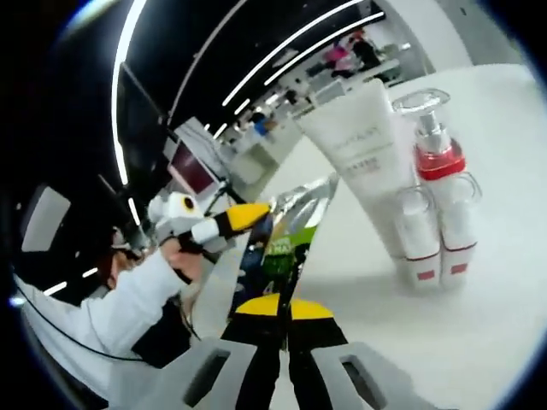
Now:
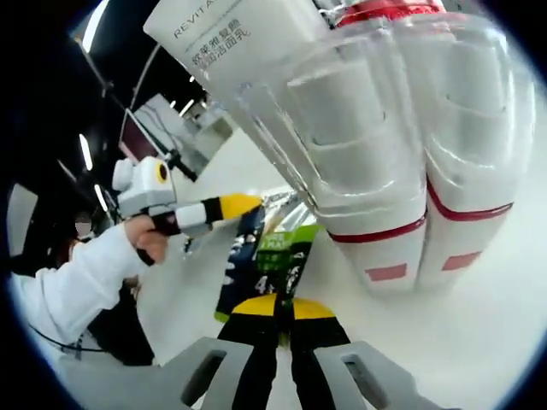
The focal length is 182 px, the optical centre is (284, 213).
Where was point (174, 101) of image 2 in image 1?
[208, 124]
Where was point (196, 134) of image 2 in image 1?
[232, 159]
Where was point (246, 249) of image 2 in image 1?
moved
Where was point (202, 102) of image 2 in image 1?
[235, 126]
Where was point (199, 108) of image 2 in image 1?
[233, 132]
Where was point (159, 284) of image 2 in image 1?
[224, 300]
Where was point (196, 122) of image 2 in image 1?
[231, 147]
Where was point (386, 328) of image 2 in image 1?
[424, 313]
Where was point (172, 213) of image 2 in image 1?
moved
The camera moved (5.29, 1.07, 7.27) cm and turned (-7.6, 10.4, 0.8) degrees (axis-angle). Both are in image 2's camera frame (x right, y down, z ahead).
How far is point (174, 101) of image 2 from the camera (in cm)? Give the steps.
Match in image 1: (208, 124)
Lens distortion: too large to triangulate
Depth by eye ≈ 337.0 cm
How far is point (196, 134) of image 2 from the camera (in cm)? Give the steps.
Match in image 1: (232, 159)
Lens distortion: too large to triangulate
Depth by eye ≈ 321.6 cm
